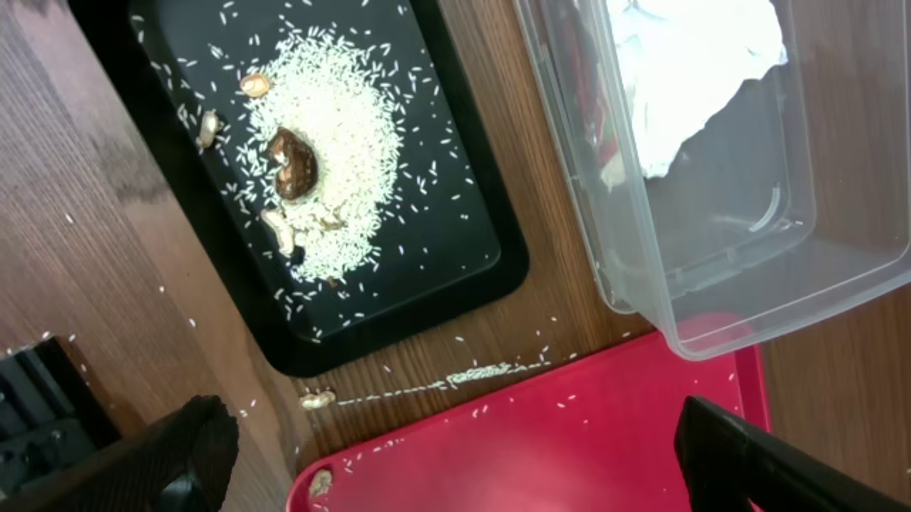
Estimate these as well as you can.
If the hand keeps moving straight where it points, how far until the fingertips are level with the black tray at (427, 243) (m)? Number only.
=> 0.238
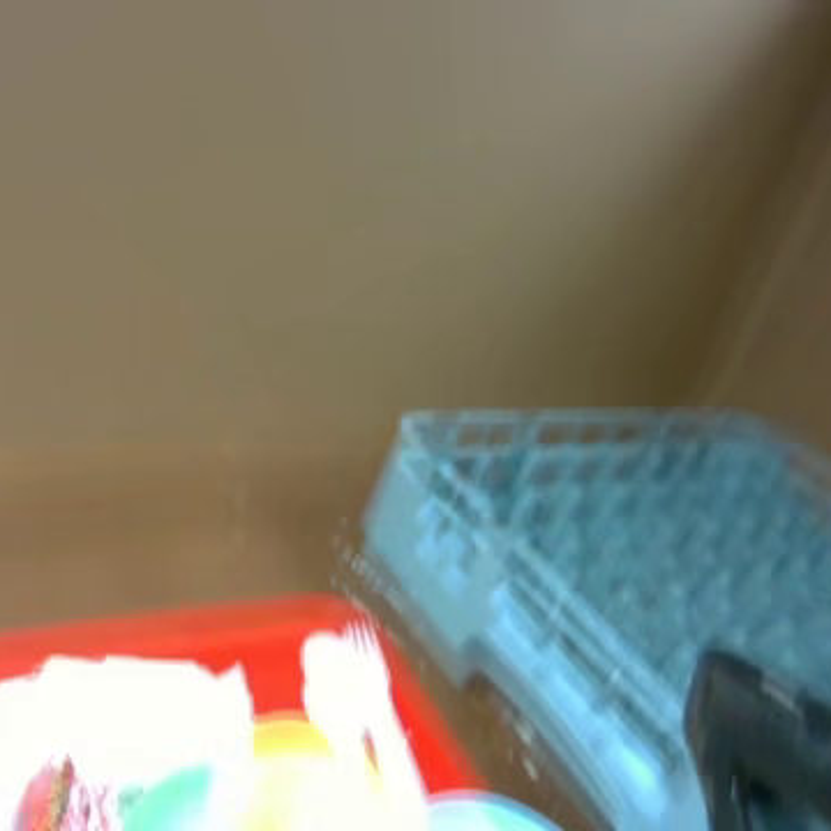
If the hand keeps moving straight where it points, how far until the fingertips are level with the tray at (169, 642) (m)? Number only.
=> 0.291
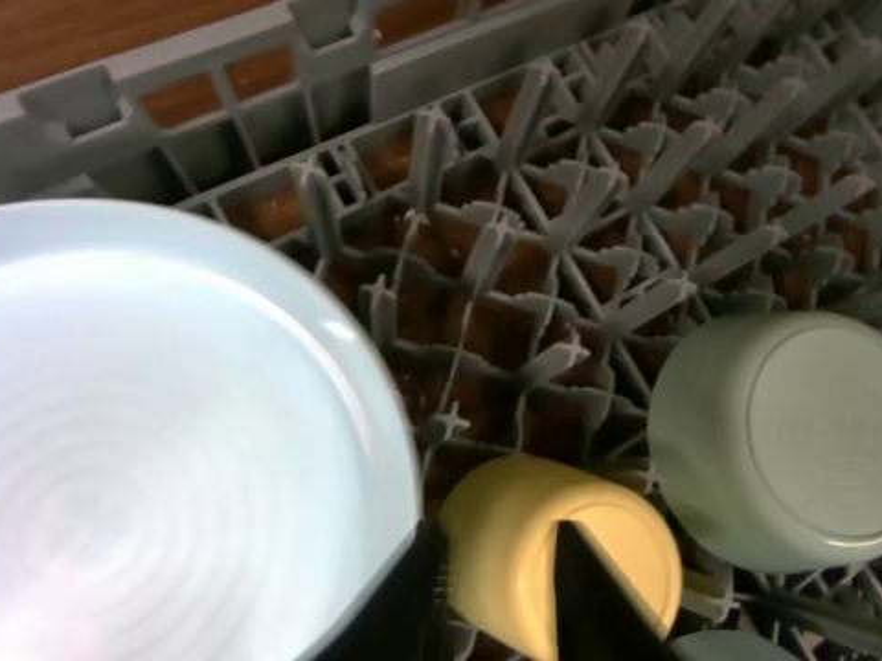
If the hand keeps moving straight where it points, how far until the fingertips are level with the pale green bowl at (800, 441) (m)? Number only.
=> 0.114
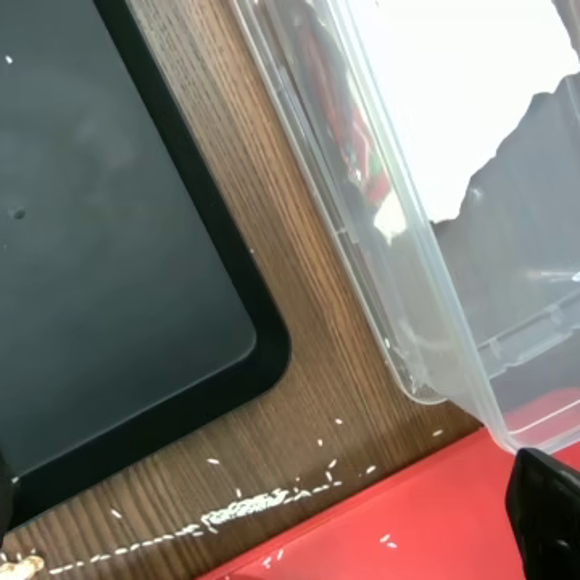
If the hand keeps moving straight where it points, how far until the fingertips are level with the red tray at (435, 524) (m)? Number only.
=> 0.159
